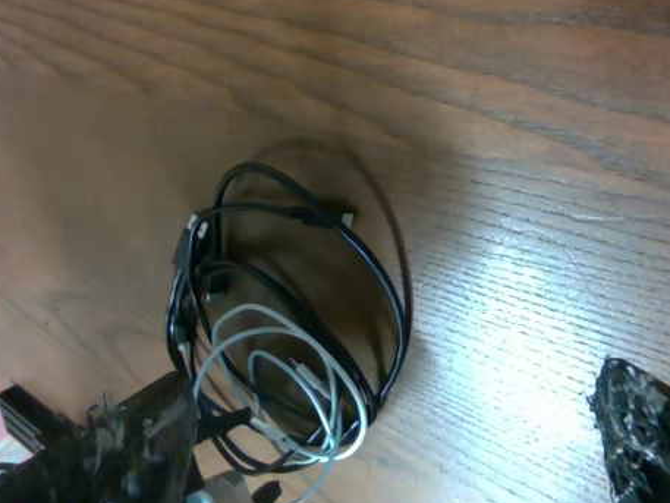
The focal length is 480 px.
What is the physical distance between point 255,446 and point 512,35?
1.023ft

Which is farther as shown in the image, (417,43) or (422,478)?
(422,478)

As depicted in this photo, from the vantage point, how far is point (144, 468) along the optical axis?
8.9 centimetres

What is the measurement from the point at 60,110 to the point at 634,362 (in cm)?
39.1

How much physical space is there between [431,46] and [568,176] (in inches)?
2.89

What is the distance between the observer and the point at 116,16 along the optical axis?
0.954 ft

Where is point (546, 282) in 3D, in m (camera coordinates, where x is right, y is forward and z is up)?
(0.086, 0.185, -0.013)

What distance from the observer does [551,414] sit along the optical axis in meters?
0.202

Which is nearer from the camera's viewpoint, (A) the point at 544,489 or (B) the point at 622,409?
(B) the point at 622,409

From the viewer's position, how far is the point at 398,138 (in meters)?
0.205

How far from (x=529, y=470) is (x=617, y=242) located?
120 mm

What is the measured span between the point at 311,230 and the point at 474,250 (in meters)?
0.089

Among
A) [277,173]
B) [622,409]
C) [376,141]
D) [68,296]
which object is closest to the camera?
[622,409]

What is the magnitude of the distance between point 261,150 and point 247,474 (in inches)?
9.30

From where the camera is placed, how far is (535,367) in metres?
0.200

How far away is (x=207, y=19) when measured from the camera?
0.817 feet

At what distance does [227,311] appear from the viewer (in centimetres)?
31.6

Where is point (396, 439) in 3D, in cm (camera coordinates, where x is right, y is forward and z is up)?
(3.5, 26.4, -10.5)

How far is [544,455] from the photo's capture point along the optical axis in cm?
21.1

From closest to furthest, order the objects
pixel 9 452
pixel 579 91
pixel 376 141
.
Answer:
1. pixel 579 91
2. pixel 376 141
3. pixel 9 452

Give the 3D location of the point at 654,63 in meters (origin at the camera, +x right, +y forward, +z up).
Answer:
(0.103, 0.141, 0.060)

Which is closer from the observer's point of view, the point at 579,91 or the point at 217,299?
the point at 579,91

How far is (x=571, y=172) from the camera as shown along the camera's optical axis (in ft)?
0.546
